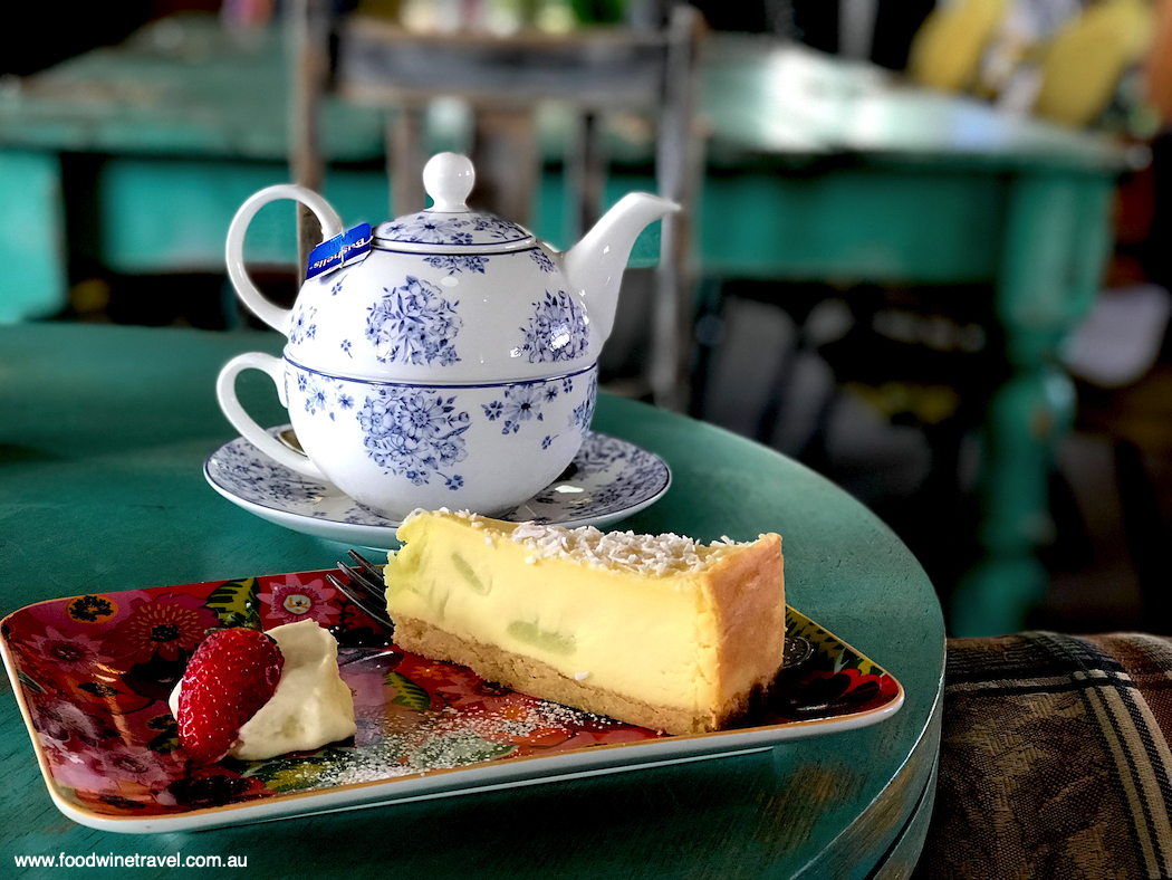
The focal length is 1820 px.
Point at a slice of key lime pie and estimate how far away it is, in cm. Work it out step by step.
Pixel: (593, 617)
Edges: (385, 581), (783, 648)
Size in pixels = sqrt((783 - 385)^2 + (648 - 581)^2) = 404 px
True size: about 11.5 cm
Distance = focal length * true size / size in pixels = 1820 * 11.5 / 404 = 51.8 cm
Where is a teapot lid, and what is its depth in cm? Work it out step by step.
Pixel: (450, 217)
Edges: (380, 225), (532, 235)
Size in pixels = sqrt((532 - 380)^2 + (235 - 225)^2) = 152 px
True size: about 5.2 cm
Distance = focal length * true size / size in pixels = 1820 * 5.2 / 152 = 62.3 cm
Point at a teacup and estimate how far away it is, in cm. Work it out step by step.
Pixel: (420, 433)
Edges: (227, 415), (578, 447)
Size in pixels = sqrt((578 - 227)^2 + (447 - 415)^2) = 352 px
True size: about 11.9 cm
Distance = focal length * true size / size in pixels = 1820 * 11.9 / 352 = 61.5 cm
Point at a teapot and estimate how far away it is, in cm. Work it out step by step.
Pixel: (435, 346)
Edges: (220, 407), (678, 209)
Size in pixels = sqrt((678 - 220)^2 + (407 - 209)^2) = 499 px
True size: about 16.7 cm
Distance = focal length * true size / size in pixels = 1820 * 16.7 / 499 = 60.9 cm
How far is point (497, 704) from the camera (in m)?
0.517
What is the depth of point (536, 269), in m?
0.619
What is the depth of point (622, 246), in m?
0.651
